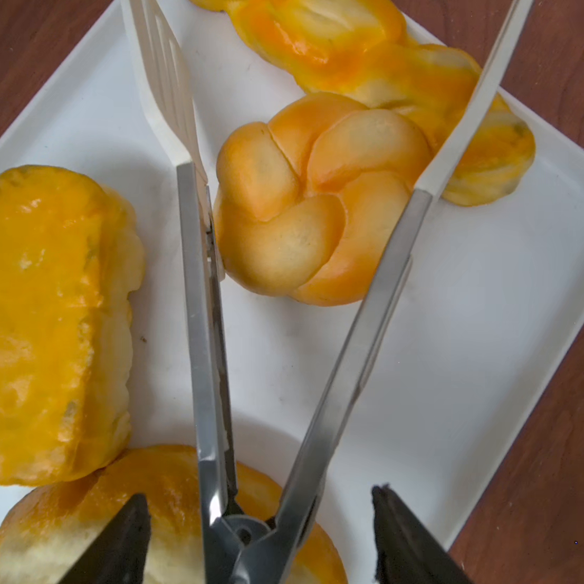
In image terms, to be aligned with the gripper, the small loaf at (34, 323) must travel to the right.
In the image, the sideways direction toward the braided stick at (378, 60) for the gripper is right.
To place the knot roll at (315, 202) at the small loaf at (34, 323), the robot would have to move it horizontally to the left in the image.
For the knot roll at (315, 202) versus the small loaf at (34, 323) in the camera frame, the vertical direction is up.
